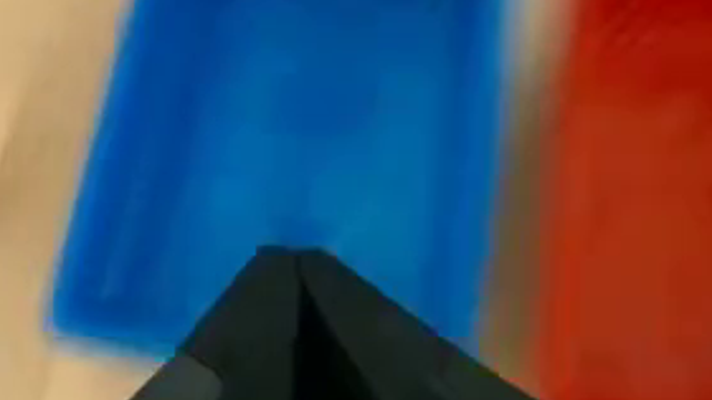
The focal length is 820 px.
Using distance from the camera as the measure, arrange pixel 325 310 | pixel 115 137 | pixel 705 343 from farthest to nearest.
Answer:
pixel 705 343
pixel 115 137
pixel 325 310

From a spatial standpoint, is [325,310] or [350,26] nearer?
[325,310]

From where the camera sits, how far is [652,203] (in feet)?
0.902

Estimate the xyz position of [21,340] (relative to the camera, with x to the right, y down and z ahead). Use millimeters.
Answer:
(-120, 51, 282)

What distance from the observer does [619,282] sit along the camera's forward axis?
270mm

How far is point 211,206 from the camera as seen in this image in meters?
0.282

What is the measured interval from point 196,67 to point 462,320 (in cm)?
12.1

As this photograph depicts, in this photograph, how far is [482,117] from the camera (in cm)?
24.4

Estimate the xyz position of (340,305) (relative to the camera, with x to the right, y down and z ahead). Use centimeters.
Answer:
(-0.2, 1.1, 8.8)

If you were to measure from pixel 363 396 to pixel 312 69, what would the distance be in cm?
23.5

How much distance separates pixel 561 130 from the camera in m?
0.263

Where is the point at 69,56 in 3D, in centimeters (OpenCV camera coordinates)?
(-11.4, -5.7, 31.2)

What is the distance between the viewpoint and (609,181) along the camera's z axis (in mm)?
278

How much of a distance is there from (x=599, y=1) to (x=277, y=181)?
12.1 cm

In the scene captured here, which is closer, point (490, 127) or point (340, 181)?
point (490, 127)

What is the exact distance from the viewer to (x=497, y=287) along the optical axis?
277 millimetres

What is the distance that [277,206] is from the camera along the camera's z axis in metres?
0.285

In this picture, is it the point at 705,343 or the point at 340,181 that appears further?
the point at 340,181

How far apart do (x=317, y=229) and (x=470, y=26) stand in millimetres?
85

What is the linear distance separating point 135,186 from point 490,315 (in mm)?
120

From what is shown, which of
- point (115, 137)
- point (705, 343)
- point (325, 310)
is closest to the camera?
point (325, 310)

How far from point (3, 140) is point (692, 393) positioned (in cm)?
25.0

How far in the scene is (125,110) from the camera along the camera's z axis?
0.769ft
